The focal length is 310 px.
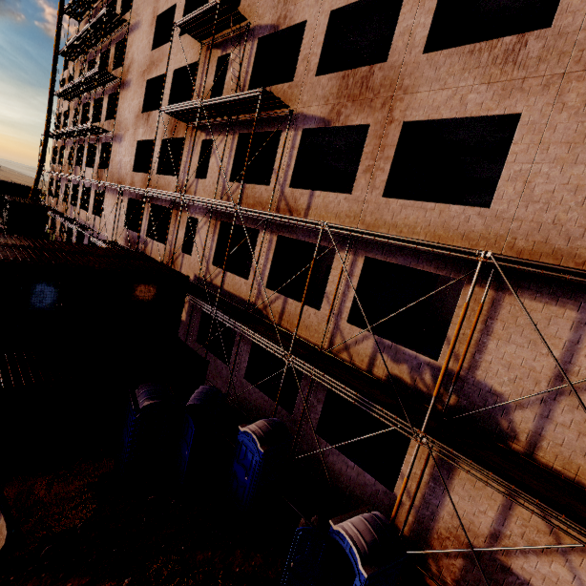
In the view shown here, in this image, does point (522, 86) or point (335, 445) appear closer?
point (522, 86)

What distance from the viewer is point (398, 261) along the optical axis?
28.6ft

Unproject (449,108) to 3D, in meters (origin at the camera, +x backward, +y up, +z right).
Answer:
(-7.95, 4.88, 4.12)

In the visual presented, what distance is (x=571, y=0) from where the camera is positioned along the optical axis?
6390 millimetres

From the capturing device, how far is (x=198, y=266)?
15676 millimetres

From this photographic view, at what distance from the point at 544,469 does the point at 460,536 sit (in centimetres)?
283

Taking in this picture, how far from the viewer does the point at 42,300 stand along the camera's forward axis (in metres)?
9.29

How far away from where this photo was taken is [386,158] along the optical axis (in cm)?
908

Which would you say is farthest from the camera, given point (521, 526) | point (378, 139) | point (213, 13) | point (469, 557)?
point (213, 13)

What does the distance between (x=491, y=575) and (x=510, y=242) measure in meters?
7.64

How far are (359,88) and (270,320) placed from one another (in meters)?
8.58

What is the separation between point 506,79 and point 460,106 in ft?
3.33

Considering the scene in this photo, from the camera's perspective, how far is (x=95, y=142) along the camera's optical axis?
27.8 m

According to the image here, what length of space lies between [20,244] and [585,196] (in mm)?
16070

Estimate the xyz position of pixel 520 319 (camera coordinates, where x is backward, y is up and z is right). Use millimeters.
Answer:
(-6796, -590, 5122)

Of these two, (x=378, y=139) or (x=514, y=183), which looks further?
(x=378, y=139)

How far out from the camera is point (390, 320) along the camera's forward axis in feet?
43.8

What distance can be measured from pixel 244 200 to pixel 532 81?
1007 cm

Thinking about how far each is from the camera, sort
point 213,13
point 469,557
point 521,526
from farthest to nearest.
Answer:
point 213,13
point 469,557
point 521,526

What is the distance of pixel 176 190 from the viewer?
56.3ft

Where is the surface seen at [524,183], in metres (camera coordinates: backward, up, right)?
(-6.83, 2.48, 5.26)

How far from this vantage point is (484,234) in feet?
24.0

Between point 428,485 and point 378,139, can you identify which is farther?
point 378,139
